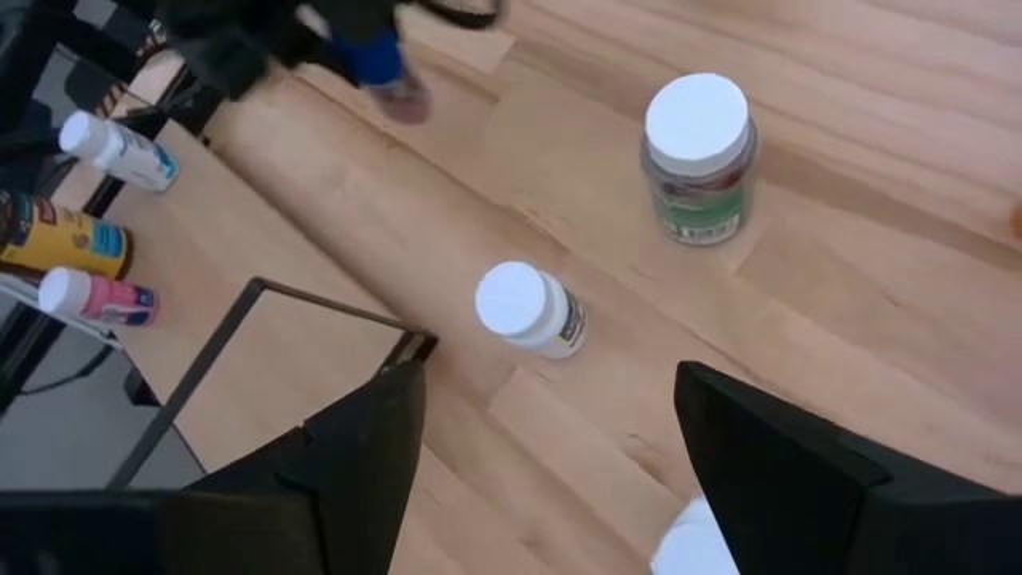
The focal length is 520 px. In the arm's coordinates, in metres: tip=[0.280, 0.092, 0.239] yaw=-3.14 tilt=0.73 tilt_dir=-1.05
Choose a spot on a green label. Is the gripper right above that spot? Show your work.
Green label: pixel (700, 211)
Where the gripper would land: (682, 416)
Offset right in the picture ≈ 0.024 m
Offset up in the picture ≈ 0.112 m
Picture right, in the arm's axes = (cos(yaw), sin(yaw)) = (cos(-3.14), sin(-3.14)) = (-1.000, -0.002)
Picture up, in the arm's axes = (-sin(yaw), cos(yaw)) = (0.002, -1.000)
Move = offset right · picture right + offset up · picture up = 0.024 · (-1.000, -0.002) + 0.112 · (0.002, -1.000) = (-0.024, -0.112) m
Goal = tip + move = (0.280, 0.092) + (-0.024, -0.112) = (0.256, -0.020) m
Distance to move = √((-0.024)² + (-0.112)²) = 0.115 m
Lined up (within 0.02 m)? 0.115 ≥ 0.02, so no
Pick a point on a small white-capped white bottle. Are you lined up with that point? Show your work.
Small white-capped white bottle: pixel (534, 313)
Where the gripper would land: (682, 416)
Offset right in the picture ≈ -0.067 m
Offset up in the picture ≈ 0.054 m
Picture right, in the arm's axes = (cos(yaw), sin(yaw)) = (cos(-3.14), sin(-3.14)) = (-1.000, -0.002)
Picture up, in the arm's axes = (-sin(yaw), cos(yaw)) = (0.002, -1.000)
Move = offset right · picture right + offset up · picture up = -0.067 · (-1.000, -0.002) + 0.054 · (0.002, -1.000) = (0.067, -0.054) m
Goal = tip + move = (0.280, 0.092) + (0.067, -0.054) = (0.347, 0.038) m
Distance to move = √(0.067² + (-0.054)²) = 0.086 m
Lined up (within 0.02 m)? 0.086 ≥ 0.02, so no
